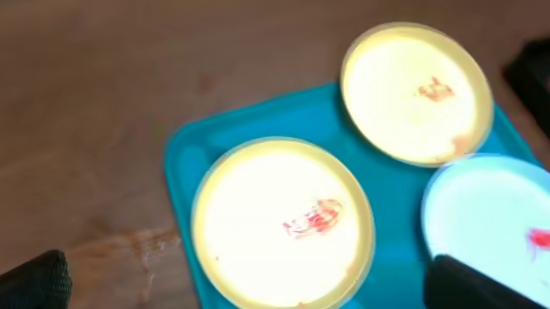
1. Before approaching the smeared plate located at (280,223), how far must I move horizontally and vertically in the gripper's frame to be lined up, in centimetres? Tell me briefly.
Move 3.3 cm right and 18.1 cm down.
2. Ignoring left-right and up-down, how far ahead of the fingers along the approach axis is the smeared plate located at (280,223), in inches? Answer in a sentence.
The smeared plate located at (280,223) lies ahead of the gripper tips, along the gripper axis, by 9.6 in.
